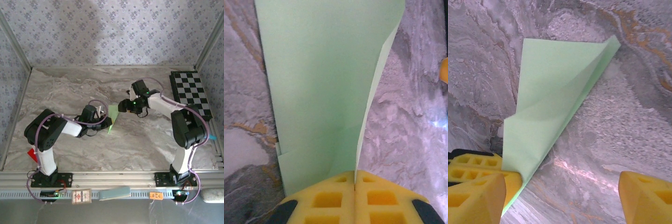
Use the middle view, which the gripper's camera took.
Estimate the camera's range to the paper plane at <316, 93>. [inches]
About 4 inches.
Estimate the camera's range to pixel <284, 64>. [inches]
About 3 inches.
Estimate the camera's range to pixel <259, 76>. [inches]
About 3 inches.
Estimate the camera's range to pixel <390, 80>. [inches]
About 7 inches.
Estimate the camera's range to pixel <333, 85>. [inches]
About 4 inches.
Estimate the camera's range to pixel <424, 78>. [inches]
About 10 inches.
